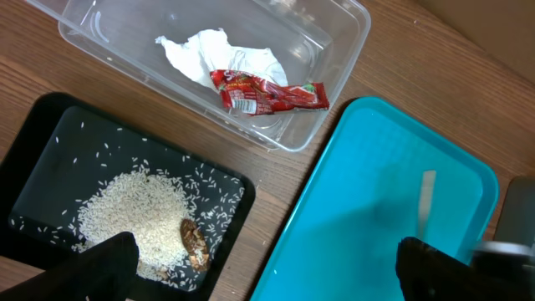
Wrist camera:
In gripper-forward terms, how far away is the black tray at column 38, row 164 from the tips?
21.4 cm.
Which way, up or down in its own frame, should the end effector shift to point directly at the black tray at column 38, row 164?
Down.
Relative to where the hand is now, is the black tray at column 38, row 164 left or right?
Left.
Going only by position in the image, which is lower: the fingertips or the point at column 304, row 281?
The point at column 304, row 281.
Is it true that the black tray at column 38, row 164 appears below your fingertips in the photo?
No.
